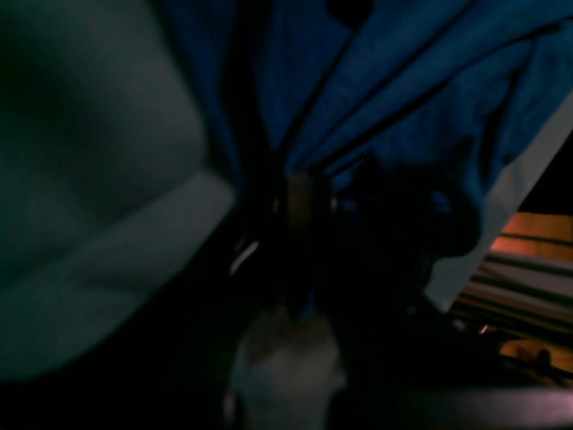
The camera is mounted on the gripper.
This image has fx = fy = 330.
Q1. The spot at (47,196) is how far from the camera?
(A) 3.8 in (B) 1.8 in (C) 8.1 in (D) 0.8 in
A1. (A)

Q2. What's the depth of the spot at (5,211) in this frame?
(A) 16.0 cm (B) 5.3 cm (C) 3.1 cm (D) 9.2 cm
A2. (D)

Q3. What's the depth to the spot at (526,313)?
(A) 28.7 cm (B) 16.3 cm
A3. (A)

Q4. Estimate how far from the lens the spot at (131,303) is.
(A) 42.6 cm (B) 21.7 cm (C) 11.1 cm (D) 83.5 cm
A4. (C)

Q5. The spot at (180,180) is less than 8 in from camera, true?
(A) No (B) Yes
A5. (B)

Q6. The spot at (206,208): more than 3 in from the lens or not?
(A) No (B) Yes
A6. (B)

